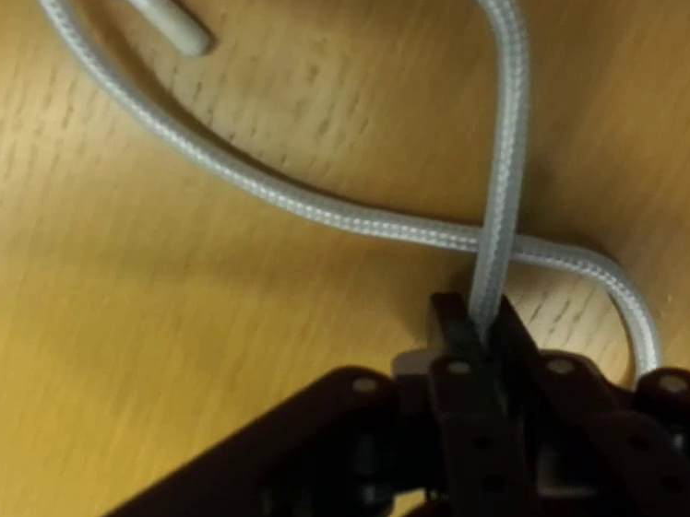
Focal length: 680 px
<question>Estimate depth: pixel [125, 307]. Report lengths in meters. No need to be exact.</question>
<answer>0.18 m</answer>
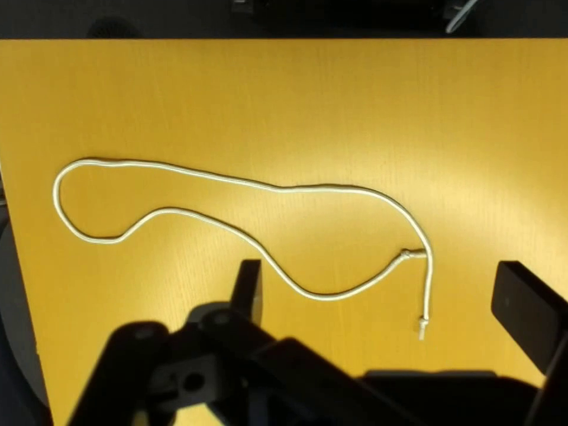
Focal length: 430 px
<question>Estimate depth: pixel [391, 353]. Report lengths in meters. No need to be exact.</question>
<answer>0.56 m</answer>
